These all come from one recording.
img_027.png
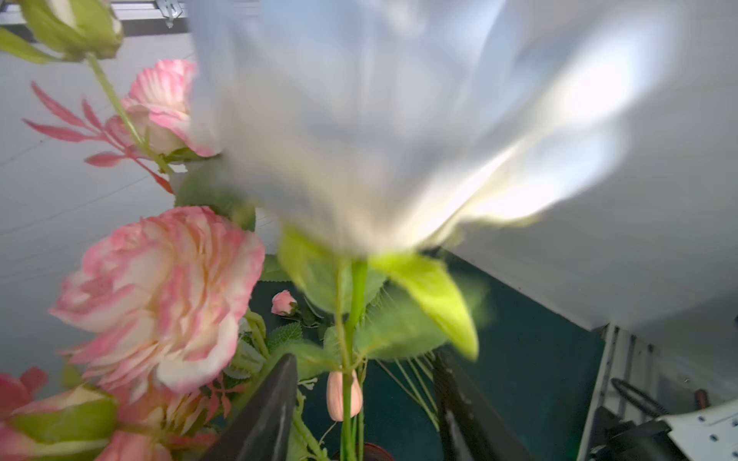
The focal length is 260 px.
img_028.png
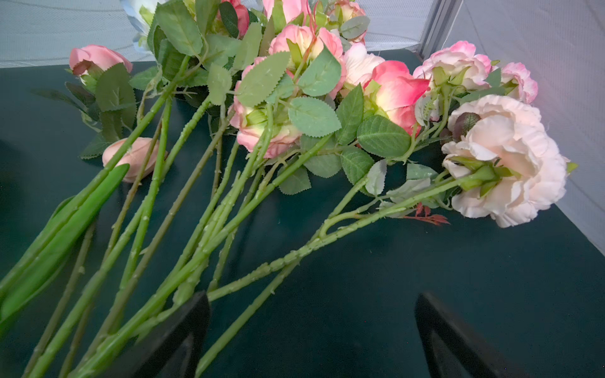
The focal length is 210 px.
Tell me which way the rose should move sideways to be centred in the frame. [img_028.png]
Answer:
left
